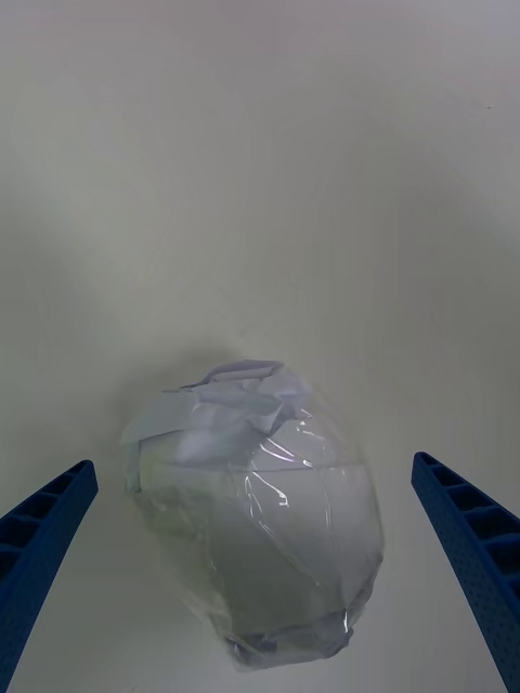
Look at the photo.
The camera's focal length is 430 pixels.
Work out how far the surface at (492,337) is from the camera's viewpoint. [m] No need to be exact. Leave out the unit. 0.20
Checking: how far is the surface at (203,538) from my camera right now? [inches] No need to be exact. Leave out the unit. 4
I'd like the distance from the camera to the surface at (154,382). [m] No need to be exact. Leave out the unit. 0.16
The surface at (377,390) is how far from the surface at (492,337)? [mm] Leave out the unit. 68
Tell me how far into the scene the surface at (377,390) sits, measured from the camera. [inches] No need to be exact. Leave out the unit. 7
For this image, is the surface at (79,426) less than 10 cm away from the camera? no
